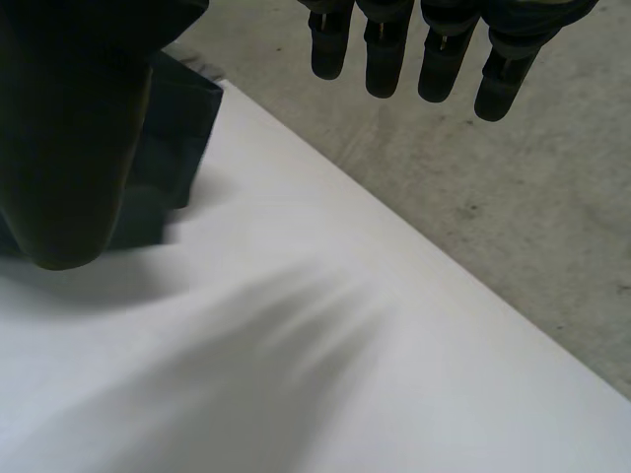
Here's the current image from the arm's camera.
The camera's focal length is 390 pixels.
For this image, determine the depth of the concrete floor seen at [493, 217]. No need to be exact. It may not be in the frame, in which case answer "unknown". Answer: It's roughly 0.54 m from the lens.
